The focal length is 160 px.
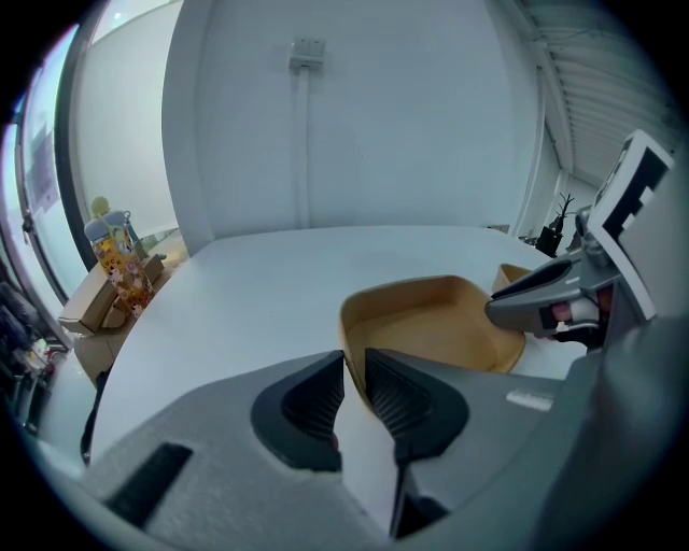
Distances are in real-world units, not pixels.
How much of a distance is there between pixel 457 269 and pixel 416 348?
24.8 centimetres

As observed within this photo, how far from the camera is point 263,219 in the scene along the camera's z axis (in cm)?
42.7

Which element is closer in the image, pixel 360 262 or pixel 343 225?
pixel 360 262

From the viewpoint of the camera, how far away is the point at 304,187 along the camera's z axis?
16.76 inches

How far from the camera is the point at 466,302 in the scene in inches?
6.66

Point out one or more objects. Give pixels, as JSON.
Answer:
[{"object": "surface-mounted electrical box", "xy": [309, 51]}]

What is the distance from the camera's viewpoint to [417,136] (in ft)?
1.443

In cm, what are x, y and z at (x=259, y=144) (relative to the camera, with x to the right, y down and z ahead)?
(-23.0, -33.1, 32.0)

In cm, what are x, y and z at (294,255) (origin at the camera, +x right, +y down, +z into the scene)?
(-11.6, -3.7, 33.2)

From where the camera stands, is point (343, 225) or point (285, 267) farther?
point (343, 225)

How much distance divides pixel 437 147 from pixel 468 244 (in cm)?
40.1

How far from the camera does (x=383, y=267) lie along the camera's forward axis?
0.308m

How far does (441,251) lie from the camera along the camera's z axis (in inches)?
14.91

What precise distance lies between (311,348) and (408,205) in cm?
59.6

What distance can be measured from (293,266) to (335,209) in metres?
0.278

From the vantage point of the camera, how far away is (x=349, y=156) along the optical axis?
1.374ft

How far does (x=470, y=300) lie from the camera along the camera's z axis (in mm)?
165

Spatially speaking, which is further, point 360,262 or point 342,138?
point 342,138
